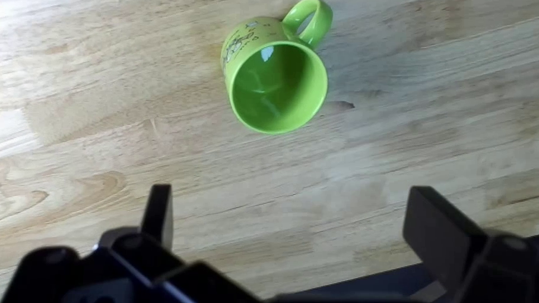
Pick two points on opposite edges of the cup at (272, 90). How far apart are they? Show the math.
Physical size ≈ 11.1 cm
Endpoints: (270, 134), (277, 19)
Size in pixels = sqrt((277 - 270)^2 + (134 - 19)^2) = 115 px
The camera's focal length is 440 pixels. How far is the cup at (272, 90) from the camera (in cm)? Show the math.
Distance from the camera = focal length * physical size / size in pixels = 440 * 11.1 / 115 = 42.5 cm
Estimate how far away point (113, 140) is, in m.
0.49
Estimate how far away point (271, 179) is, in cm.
53.5
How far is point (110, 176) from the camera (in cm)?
51.4
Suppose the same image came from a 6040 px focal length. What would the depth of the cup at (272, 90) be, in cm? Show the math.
Distance from the camera = focal length * physical size / size in pixels = 6040 * 11.1 / 115 = 583.0 cm
